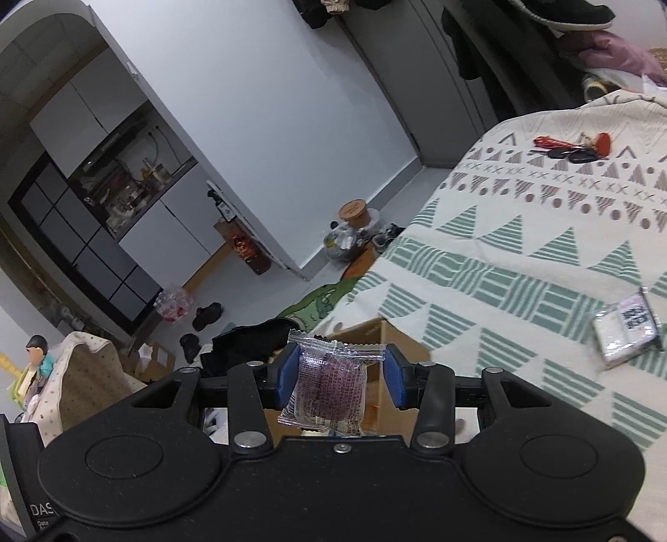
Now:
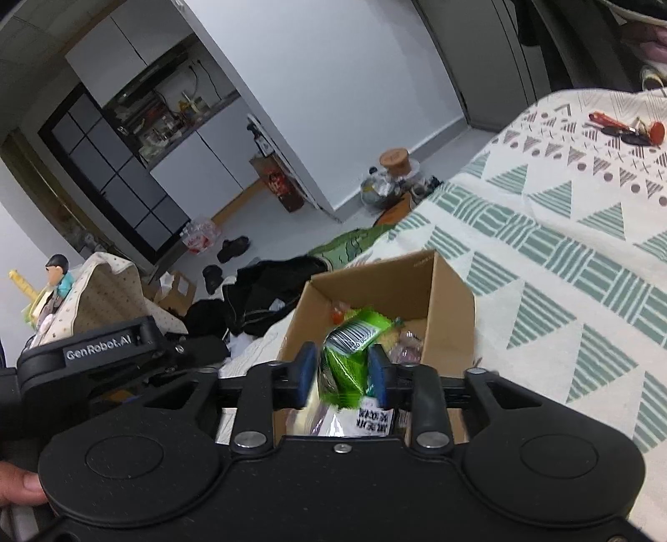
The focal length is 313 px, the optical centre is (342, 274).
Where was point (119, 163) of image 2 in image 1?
[88, 234]
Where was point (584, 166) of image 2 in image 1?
[532, 196]
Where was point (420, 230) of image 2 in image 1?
[376, 289]
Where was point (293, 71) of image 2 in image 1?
[246, 135]
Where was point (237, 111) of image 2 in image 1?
[197, 177]
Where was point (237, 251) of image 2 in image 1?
[211, 318]
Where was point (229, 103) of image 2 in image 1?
[189, 169]
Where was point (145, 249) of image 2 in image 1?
[121, 321]
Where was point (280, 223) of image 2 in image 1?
[250, 286]
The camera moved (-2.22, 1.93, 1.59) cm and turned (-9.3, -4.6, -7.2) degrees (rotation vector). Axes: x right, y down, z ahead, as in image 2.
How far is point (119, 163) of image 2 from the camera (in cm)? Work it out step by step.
Match in image 1: (88, 234)
Lens distortion: too large to triangulate
Depth by eye ≈ 215.1 cm
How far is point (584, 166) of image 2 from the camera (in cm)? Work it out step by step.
Match in image 1: (532, 196)
Lens distortion: too large to triangulate
Depth by eye ≈ 32.1 cm
